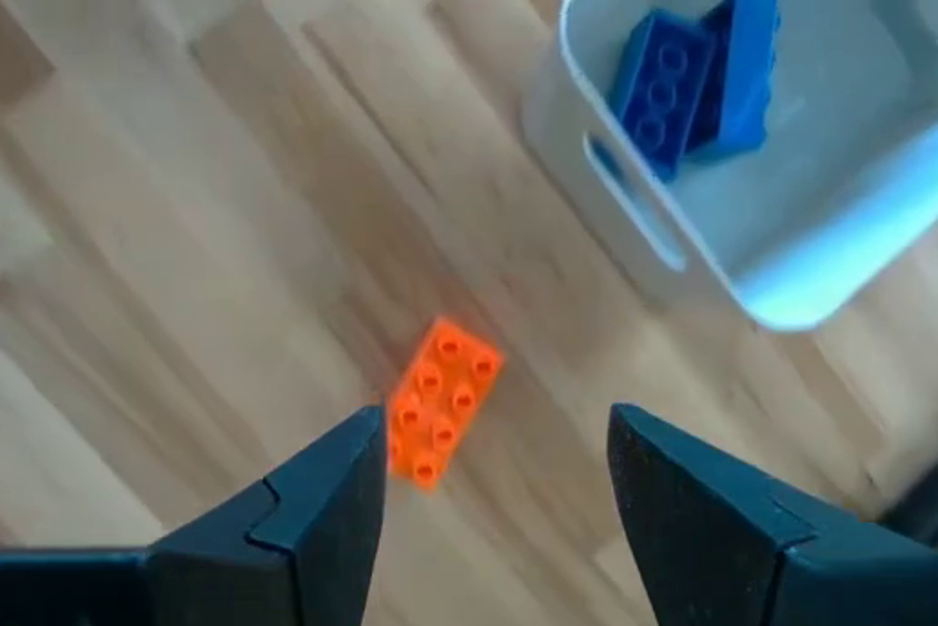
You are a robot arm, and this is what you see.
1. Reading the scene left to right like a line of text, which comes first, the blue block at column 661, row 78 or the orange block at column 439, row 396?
the orange block
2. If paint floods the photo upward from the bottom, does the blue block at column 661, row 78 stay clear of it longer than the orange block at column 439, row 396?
yes
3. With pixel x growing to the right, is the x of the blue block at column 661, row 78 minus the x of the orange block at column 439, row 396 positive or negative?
positive
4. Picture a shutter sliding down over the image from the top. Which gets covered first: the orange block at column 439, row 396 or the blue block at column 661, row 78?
the blue block
